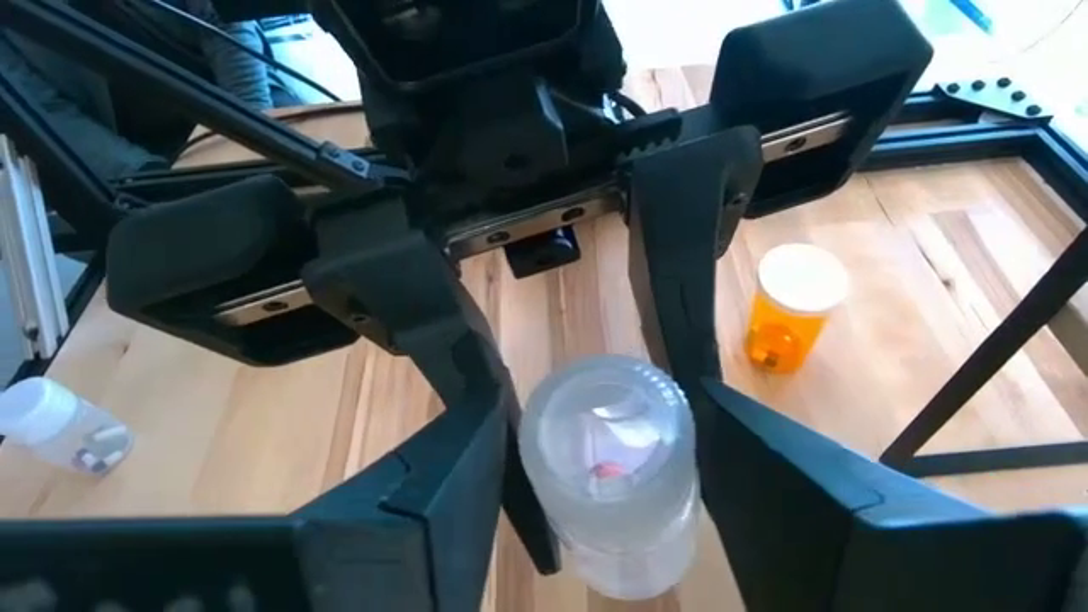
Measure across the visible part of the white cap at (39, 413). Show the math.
Actual size ≈ 3.4 cm
Opposite edges: (39, 378), (39, 442)
Apparent size = 442 - 378 = 64 px
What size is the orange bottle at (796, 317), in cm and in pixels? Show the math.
Actual size ≈ 7.4 cm
Opposite edges: (787, 372), (808, 246)
Apparent size = sqrt((808 - 787)^2 + (372 - 246)^2) = 128 px
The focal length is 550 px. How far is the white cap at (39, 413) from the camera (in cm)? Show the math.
Distance = focal length * actual size / apparent size = 550 * 3.4 / 64 = 29.2 cm
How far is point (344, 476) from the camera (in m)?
0.310
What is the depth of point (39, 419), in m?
0.284
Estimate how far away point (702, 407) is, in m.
0.098
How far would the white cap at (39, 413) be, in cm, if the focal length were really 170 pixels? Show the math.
Distance = focal length * actual size / apparent size = 170 * 3.4 / 64 = 9.0 cm
